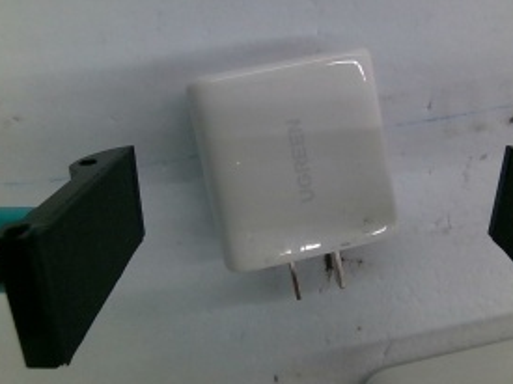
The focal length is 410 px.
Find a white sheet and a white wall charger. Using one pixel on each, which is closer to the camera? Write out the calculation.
White sheet: pixel (461, 21), depth ≈ 12.7 cm
White wall charger: pixel (291, 159), depth ≈ 9.7 cm
Depths: 9.7 < 12.7
Answer: white wall charger
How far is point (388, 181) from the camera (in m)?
0.100
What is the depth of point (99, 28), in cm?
11.5
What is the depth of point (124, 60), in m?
0.116
